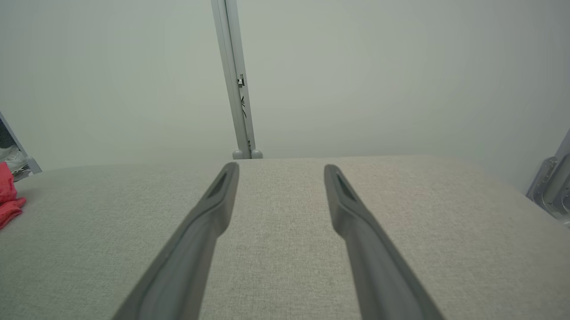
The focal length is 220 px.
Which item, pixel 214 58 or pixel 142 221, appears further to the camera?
pixel 214 58

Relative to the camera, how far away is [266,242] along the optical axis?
0.859ft

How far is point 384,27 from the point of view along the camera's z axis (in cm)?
55.9

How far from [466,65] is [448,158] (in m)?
0.339

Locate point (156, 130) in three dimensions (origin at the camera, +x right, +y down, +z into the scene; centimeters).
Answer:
(-45.7, -9.9, 78.1)

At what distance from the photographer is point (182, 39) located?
0.623m

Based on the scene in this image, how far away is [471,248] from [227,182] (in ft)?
0.991

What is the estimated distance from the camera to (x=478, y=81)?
0.593 metres

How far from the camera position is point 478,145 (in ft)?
2.246

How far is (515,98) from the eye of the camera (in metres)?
0.599

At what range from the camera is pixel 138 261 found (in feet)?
0.816

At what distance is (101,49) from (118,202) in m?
0.589

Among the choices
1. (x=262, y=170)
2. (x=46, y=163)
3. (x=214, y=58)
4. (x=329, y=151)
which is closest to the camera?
(x=262, y=170)

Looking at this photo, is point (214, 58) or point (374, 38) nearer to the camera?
point (374, 38)

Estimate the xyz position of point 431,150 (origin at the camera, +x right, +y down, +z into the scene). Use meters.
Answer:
(0.498, -0.021, 0.713)

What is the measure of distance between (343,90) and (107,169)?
2.131 feet

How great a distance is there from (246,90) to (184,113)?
0.774 ft

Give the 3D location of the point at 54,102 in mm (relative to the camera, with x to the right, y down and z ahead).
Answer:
(-847, -203, 764)

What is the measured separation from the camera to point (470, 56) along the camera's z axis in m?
0.565

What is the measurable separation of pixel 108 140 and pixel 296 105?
73.8 cm

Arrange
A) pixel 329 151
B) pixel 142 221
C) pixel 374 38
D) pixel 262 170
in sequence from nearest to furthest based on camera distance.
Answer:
pixel 142 221, pixel 262 170, pixel 374 38, pixel 329 151

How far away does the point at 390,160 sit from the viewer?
0.445 metres

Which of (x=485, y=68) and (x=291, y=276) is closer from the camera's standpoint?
(x=291, y=276)
